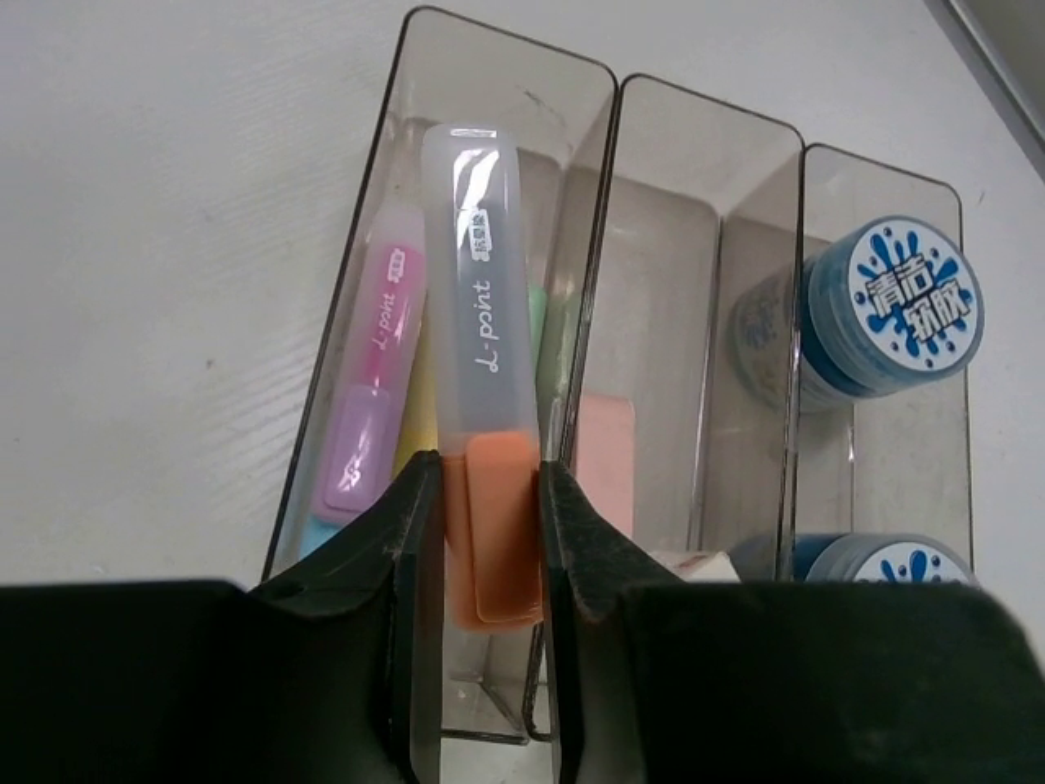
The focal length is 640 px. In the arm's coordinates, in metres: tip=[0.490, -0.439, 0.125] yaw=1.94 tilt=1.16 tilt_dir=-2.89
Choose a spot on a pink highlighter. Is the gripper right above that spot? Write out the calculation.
Pink highlighter: pixel (379, 376)
Where the gripper would land: (501, 470)
Gap right in the picture ≈ -0.028 m
Gap up in the picture ≈ 0.041 m
Picture right, in the arm's axes = (cos(yaw), sin(yaw)) = (cos(1.94), sin(1.94)) = (-0.361, 0.933)
Picture up, in the arm's axes = (-sin(yaw), cos(yaw)) = (-0.933, -0.361)
Move = gap right × picture right + gap up × picture up = -0.028 × (-0.361, 0.933) + 0.041 × (-0.933, -0.361) = (-0.028, -0.041) m
New position = tip + move = (0.490, -0.439) + (-0.028, -0.041) = (0.462, -0.480) m
Distance to move = √((-0.028)² + (-0.041)²) = 0.050 m
Lined up (within 0.02 m)? 0.050 ≥ 0.02, so no
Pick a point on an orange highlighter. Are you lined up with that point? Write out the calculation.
Orange highlighter: pixel (485, 278)
Where the gripper would land: (501, 470)
Gap right in the picture ≈ -0.009 m
Gap up in the picture ≈ 0.039 m
Picture right, in the arm's axes = (cos(yaw), sin(yaw)) = (cos(1.94), sin(1.94)) = (-0.361, 0.933)
Picture up, in the arm's axes = (-sin(yaw), cos(yaw)) = (-0.933, -0.361)
Move = gap right × picture right + gap up × picture up = -0.009 × (-0.361, 0.933) + 0.039 × (-0.933, -0.361) = (-0.033, -0.022) m
New position = tip + move = (0.490, -0.439) + (-0.033, -0.022) = (0.457, -0.461) m
Distance to move = √((-0.033)² + (-0.022)²) = 0.040 m
Lined up (within 0.02 m)? 0.040 ≥ 0.02, so no
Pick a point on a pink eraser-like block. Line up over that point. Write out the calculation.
Pink eraser-like block: pixel (608, 474)
Where the gripper would land: (501, 470)
Gap right in the picture ≈ 0.051 m
Gap up in the picture ≈ 0.010 m
Picture right, in the arm's axes = (cos(yaw), sin(yaw)) = (cos(1.94), sin(1.94)) = (-0.361, 0.933)
Picture up, in the arm's axes = (-sin(yaw), cos(yaw)) = (-0.933, -0.361)
Move = gap right × picture right + gap up × picture up = 0.051 × (-0.361, 0.933) + 0.010 × (-0.933, -0.361) = (-0.028, 0.044) m
New position = tip + move = (0.490, -0.439) + (-0.028, 0.044) = (0.462, -0.395) m
Distance to move = √((-0.028)² + 0.044²) = 0.052 m
Already lined up (within 0.02 m)? 0.052 ≥ 0.02, so no
